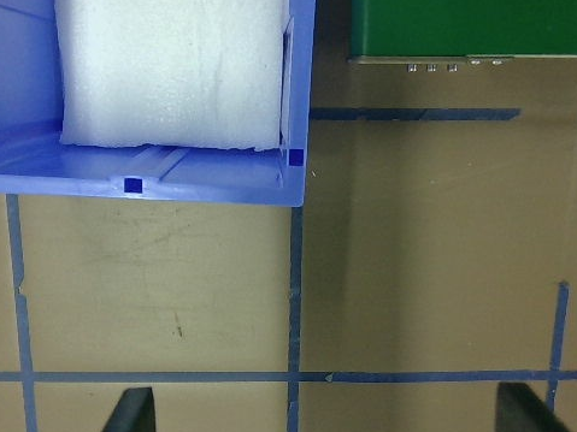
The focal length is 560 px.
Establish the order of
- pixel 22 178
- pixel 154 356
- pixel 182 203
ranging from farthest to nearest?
pixel 154 356 > pixel 182 203 > pixel 22 178

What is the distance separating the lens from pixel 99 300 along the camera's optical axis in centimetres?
48.9

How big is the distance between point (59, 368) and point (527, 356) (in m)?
0.425

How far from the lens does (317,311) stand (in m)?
0.500

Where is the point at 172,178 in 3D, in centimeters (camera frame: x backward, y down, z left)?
(-34.3, -2.3, 7.1)

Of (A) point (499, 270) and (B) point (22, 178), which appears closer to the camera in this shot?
(B) point (22, 178)

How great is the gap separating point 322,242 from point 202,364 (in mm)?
156

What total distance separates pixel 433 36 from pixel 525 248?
0.221 m

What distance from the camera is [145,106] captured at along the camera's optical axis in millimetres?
416

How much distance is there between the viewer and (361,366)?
51.5 cm

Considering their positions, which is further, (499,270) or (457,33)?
(499,270)

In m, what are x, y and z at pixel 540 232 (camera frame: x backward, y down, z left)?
(-0.492, 0.015, -0.219)

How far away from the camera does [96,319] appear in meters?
0.493

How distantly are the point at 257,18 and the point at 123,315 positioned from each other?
0.278 metres

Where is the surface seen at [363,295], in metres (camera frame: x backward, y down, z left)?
(-0.498, 0.070, -0.066)

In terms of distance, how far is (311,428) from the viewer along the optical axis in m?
0.528

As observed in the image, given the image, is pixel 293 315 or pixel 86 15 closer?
pixel 86 15

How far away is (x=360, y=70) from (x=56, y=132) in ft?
0.797

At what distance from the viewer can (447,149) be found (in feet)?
1.543

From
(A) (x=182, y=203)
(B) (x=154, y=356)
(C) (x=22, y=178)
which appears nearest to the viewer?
(C) (x=22, y=178)

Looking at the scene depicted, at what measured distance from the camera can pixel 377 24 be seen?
0.373 m

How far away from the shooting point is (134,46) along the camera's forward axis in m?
0.405

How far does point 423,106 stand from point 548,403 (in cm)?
30.6
